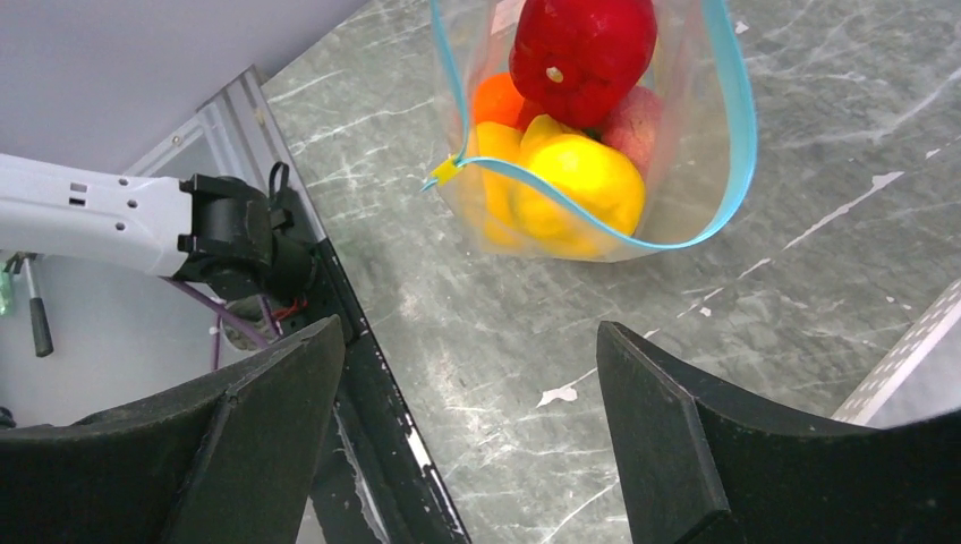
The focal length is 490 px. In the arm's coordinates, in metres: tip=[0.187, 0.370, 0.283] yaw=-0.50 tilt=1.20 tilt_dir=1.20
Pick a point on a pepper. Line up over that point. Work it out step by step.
Pepper: at (581, 51)
Going straight down, the gripper lands at: (592, 391)
Gap right in the image ≈ 0.034 m (measured parallel to the ground, though from here the point appears left of the landing spot)
Gap up in the image ≈ 0.140 m
Image right, in the arm's axes = (cos(yaw), sin(yaw)) = (cos(-0.50), sin(-0.50)) = (0.878, -0.479)
Image up, in the arm's axes = (-sin(yaw), cos(yaw)) = (0.479, 0.878)
Move = gap right * image right + gap up * image up = 0.034 * (0.878, -0.479) + 0.140 * (0.479, 0.878) = (0.097, 0.107) m
Target = tip + move = (0.187, 0.370) + (0.097, 0.107) = (0.284, 0.477) m
Length of the move = sqrt(0.097^2 + 0.107^2) = 0.144 m
Lined up before the move (within 0.02 m)? 0.144 >= 0.02, so no
